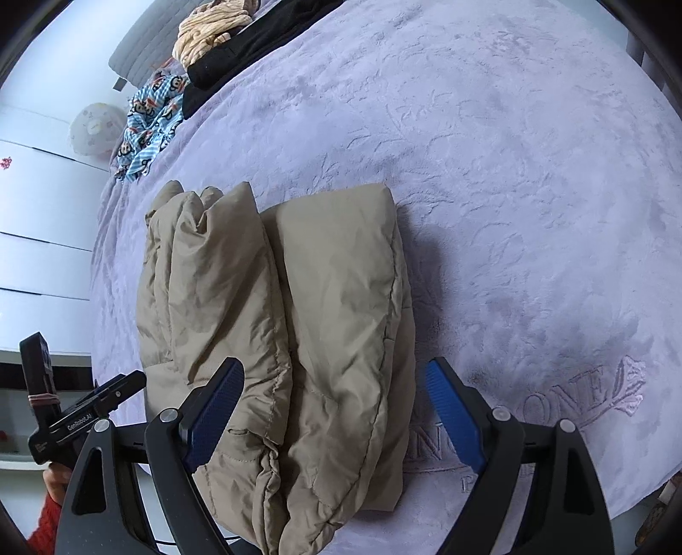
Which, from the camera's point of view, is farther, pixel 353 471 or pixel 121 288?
pixel 121 288

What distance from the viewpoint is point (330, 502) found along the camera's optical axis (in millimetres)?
106

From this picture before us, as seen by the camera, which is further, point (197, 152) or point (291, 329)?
point (197, 152)

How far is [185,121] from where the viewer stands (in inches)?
20.45

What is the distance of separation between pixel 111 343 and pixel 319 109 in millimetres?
839

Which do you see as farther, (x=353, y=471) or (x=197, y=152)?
(x=197, y=152)

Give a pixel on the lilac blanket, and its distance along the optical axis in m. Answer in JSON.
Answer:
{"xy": [532, 192], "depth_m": 0.144}

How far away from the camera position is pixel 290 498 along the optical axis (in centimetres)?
11.7

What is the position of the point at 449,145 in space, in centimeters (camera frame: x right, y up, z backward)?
(9.7, 12.2, -18.1)

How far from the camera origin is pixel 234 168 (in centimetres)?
33.8

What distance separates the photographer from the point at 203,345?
0.15 m

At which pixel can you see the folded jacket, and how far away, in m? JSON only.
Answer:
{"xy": [298, 324], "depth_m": 0.153}

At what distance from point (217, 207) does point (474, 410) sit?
160 mm

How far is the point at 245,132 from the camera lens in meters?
0.34

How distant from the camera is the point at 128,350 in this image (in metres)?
0.48

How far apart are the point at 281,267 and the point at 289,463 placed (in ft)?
0.40

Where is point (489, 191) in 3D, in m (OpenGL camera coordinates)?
(0.117, 0.075, -0.162)

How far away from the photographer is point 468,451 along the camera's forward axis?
0.06m

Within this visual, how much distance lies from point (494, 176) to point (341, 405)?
0.631 ft
